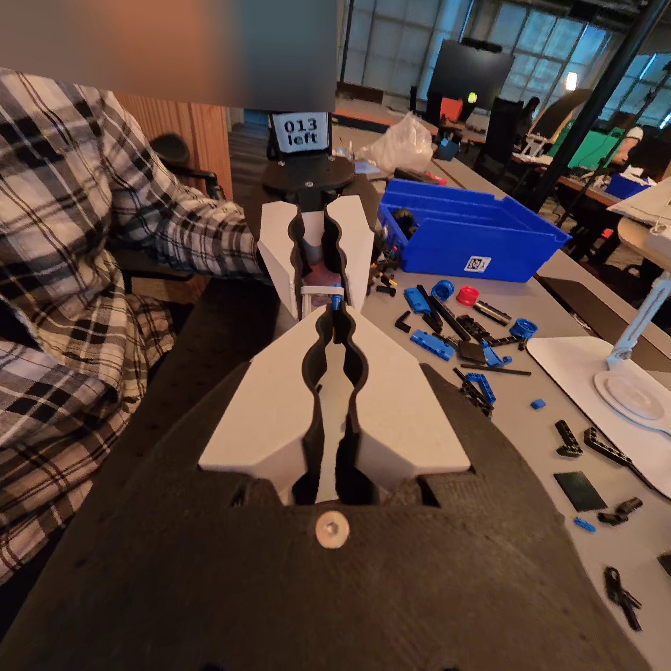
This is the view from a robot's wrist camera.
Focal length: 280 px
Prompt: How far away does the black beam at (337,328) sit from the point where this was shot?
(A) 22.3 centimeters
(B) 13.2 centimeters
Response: (B)

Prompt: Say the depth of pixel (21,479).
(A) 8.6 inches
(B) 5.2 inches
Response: (A)

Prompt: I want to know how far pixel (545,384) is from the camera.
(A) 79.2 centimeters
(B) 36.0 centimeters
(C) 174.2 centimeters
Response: (B)

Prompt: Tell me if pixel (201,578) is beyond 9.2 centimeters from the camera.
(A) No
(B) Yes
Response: (A)

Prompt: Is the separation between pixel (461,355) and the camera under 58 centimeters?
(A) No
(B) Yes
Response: (B)

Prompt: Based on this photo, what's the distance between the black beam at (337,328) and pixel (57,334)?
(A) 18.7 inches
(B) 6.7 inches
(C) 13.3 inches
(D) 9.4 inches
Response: (D)

